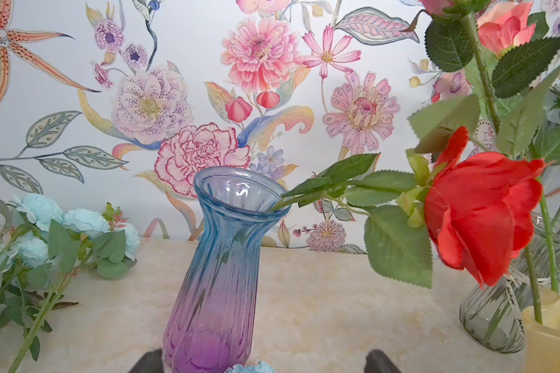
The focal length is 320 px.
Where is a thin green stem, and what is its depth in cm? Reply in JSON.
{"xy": [469, 25], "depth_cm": 21.3}
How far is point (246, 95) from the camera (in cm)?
52.4
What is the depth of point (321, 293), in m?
0.56
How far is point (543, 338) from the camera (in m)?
0.22
